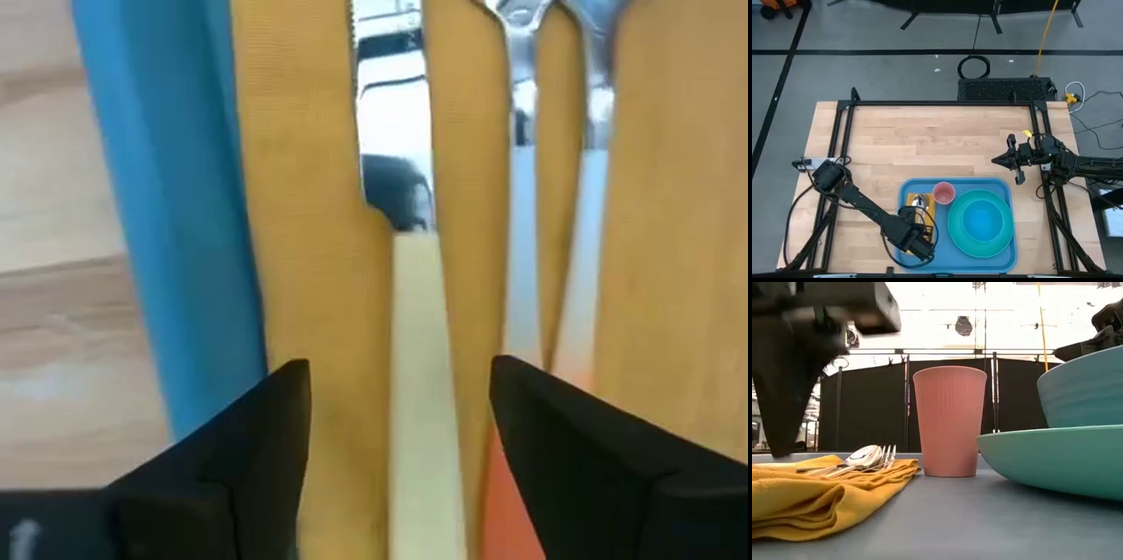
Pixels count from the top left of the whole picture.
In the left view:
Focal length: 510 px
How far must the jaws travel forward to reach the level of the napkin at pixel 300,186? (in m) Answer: 0.018 m
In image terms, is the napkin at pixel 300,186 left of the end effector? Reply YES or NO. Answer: YES
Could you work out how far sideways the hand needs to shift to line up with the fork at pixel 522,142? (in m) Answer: right by 0.029 m
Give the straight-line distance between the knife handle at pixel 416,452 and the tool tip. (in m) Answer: 0.023 m
